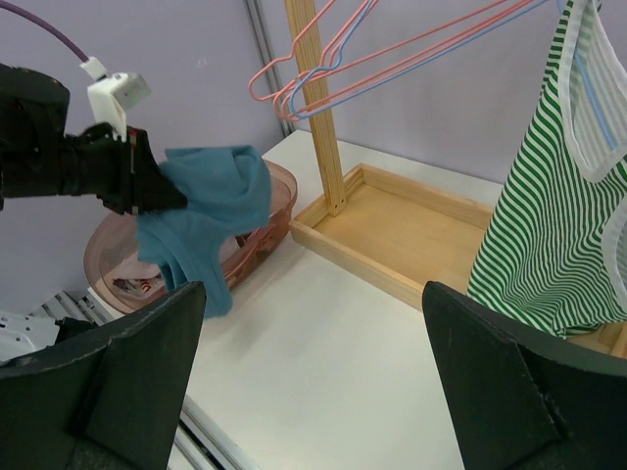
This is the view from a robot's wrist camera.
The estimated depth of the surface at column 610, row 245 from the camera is 13 in.
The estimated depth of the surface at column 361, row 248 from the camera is 30 in.
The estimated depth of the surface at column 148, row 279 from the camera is 30 in.
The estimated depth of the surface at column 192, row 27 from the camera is 33 in.
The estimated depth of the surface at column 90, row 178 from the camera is 16 in.
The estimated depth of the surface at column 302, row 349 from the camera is 25 in.
